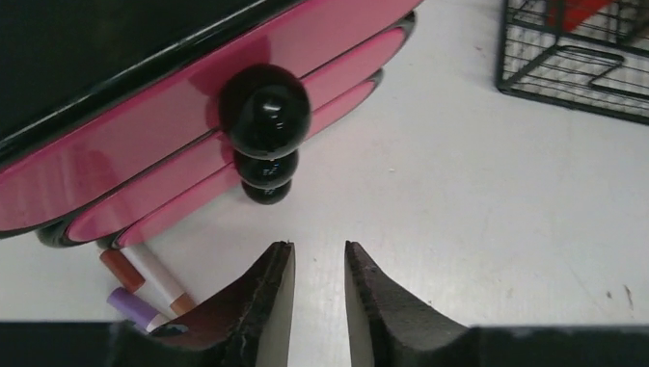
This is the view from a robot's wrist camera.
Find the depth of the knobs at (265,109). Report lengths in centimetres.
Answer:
I'd say 12.7 centimetres.
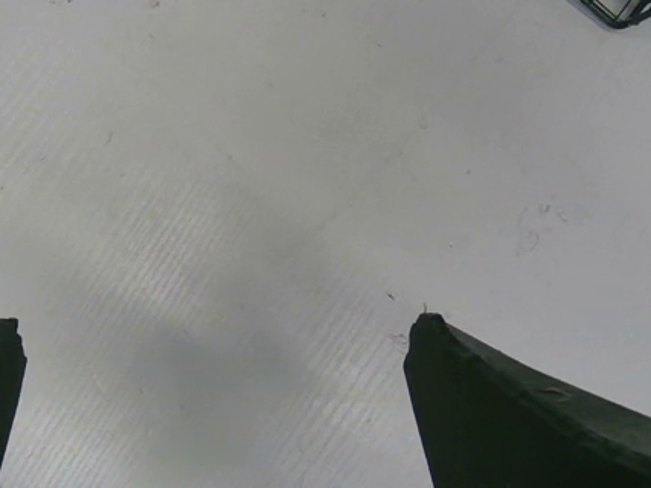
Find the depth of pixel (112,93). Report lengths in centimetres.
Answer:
I'd say 31.0 centimetres.
